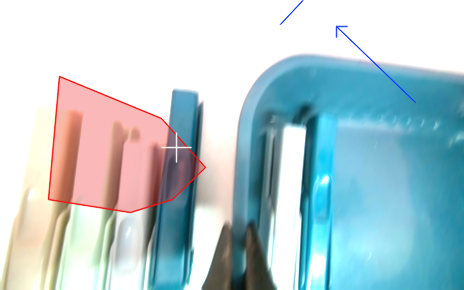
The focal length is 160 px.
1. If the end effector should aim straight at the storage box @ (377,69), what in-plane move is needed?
Right 10.0 cm; up 8.0 cm.
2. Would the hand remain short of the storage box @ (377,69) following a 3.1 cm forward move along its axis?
Yes.
